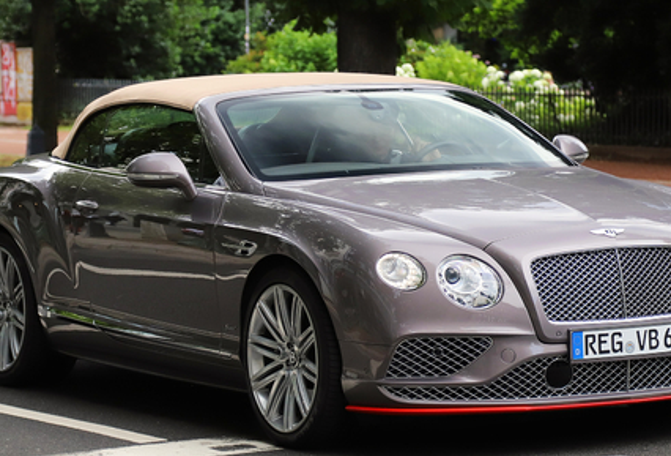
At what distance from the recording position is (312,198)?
681 cm

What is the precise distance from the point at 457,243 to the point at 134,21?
55791 millimetres

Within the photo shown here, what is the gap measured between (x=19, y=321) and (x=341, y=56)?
1847 centimetres

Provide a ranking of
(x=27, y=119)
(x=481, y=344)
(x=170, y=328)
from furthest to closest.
(x=27, y=119), (x=170, y=328), (x=481, y=344)

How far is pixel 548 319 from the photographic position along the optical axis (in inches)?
247

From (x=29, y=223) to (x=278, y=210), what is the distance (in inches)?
80.2

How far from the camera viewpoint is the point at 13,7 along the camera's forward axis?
198ft

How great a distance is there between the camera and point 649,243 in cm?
648

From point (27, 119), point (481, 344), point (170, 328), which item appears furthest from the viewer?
point (27, 119)

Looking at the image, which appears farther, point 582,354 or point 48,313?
point 48,313

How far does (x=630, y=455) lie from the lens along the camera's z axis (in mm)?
6451

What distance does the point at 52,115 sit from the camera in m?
27.1

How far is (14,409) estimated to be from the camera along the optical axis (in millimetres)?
7848

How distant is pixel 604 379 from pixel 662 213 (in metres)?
0.81

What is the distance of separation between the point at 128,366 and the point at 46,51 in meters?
19.8

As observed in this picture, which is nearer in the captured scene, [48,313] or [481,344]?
[481,344]

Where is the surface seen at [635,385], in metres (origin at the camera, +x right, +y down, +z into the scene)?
(1.17, 0.61, 6.48)

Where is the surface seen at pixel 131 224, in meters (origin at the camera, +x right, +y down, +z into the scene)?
(-0.92, -0.01, 7.59)

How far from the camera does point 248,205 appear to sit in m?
6.97

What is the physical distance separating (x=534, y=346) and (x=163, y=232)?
1.93m

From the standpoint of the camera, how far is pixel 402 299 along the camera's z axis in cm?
621

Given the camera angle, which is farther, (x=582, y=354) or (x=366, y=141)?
(x=366, y=141)

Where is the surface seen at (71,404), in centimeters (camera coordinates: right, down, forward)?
(-125, 84, 796)
